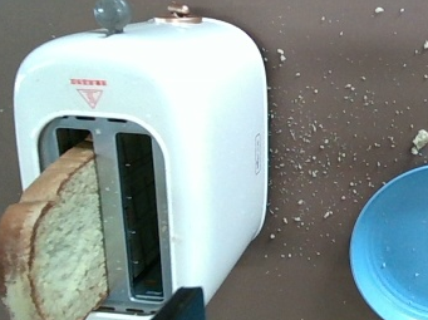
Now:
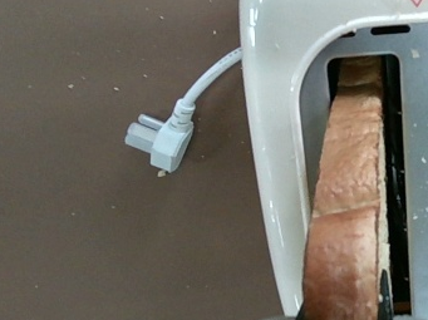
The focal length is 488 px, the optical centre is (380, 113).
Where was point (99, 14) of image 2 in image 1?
hidden
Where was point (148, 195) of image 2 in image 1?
hidden
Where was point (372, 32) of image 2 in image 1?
[76, 117]
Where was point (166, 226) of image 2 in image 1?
hidden
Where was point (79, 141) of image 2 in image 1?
[4, 146]
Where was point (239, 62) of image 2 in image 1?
hidden
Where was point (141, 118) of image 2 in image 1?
hidden
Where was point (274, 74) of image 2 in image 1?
[24, 131]
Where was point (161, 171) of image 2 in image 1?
hidden
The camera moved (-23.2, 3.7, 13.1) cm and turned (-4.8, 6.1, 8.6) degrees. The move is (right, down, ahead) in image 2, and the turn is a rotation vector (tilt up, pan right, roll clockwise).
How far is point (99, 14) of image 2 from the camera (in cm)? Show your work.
Match in image 1: hidden, so can't triangulate
Depth by eye: about 30.7 cm
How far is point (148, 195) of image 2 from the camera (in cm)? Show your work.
Match in image 1: hidden, so can't triangulate
Depth by eye: about 35.1 cm
